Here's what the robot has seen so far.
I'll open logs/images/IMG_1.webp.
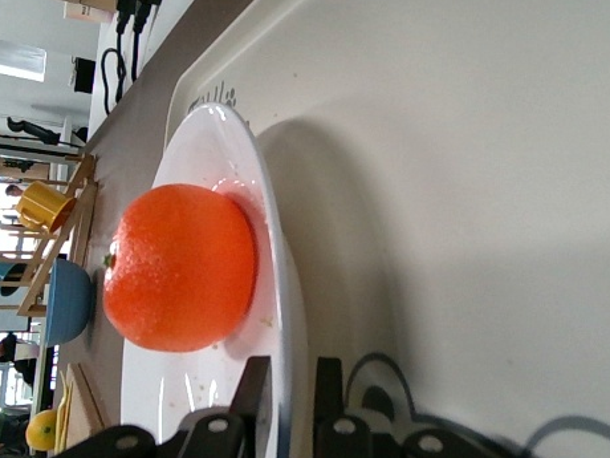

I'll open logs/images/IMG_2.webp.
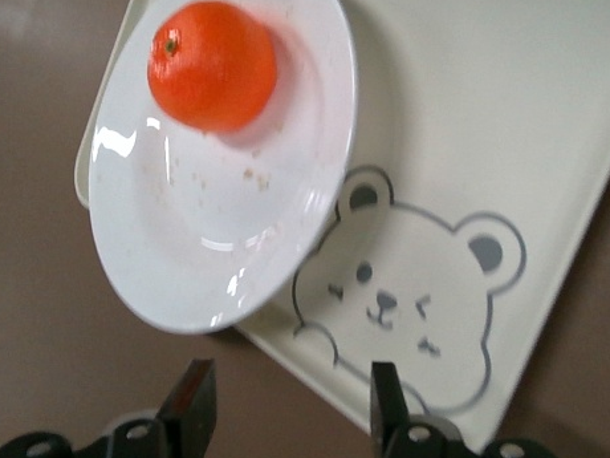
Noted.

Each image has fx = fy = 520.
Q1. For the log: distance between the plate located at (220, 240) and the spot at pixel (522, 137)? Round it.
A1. roughly 18 cm

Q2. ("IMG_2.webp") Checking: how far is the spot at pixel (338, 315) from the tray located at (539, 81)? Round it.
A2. roughly 14 cm

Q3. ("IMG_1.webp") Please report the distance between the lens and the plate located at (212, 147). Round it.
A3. roughly 23 cm

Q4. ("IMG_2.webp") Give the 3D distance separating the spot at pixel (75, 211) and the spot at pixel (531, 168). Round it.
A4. roughly 38 cm

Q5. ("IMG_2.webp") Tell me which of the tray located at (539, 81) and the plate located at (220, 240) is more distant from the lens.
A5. the plate

